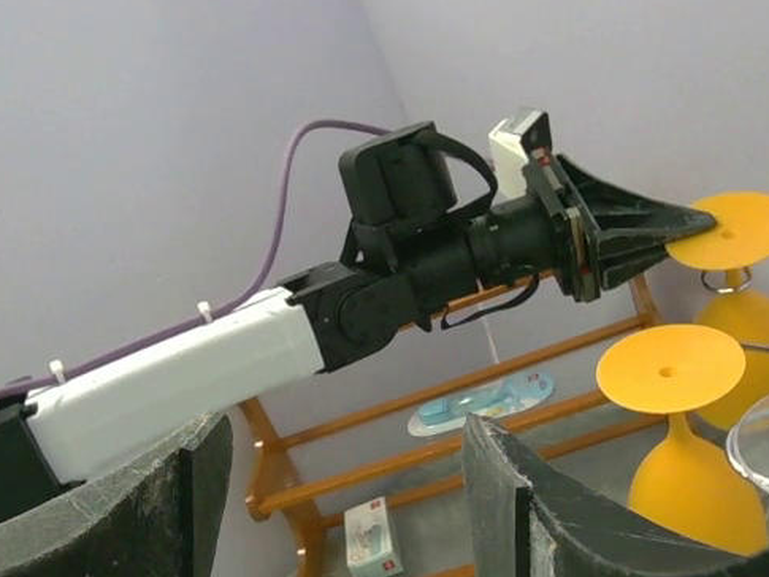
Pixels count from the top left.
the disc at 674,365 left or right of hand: right
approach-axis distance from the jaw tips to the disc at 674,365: 15.0 cm
